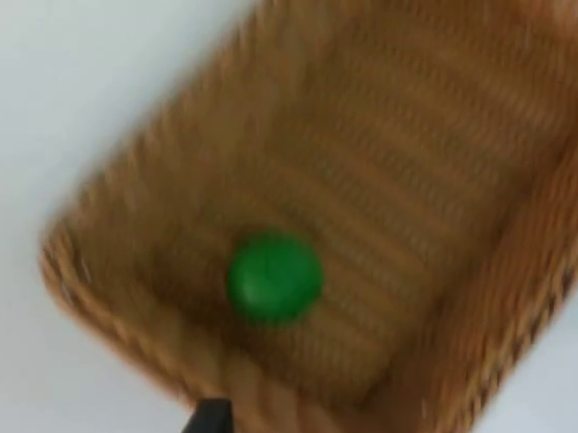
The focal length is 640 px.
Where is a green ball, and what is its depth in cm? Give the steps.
Position in the image: (274, 276)
Edges: (227, 278), (323, 278)
Apparent span = 323 - 227 = 96 px
Physical span: about 4.2 cm
Distance from the camera = focal length * physical span / apparent span = 640 * 4.2 / 96 = 28.0 cm
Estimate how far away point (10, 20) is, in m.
0.346
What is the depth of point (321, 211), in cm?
31.6
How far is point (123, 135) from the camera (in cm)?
33.2
